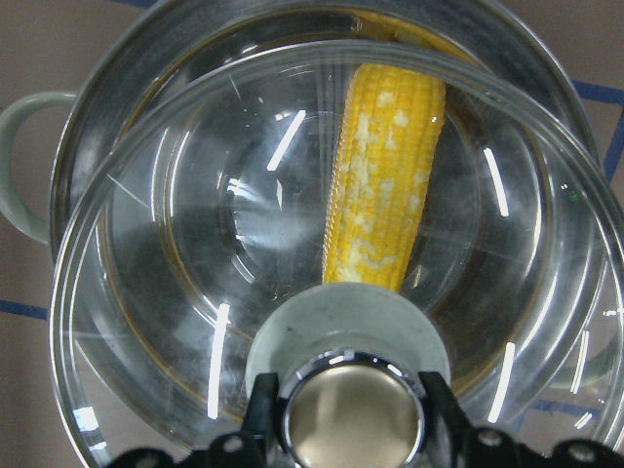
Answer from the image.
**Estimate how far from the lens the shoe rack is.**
I don't see the shoe rack anywhere in the frame.

**Point to the lid.**
(196, 245)

